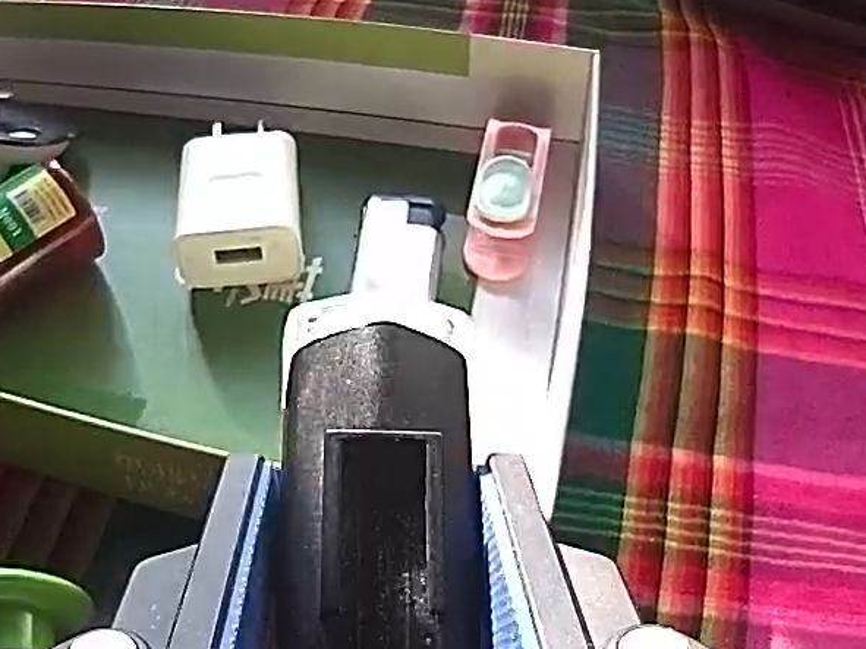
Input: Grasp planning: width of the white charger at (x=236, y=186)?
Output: approximately 1.3 in
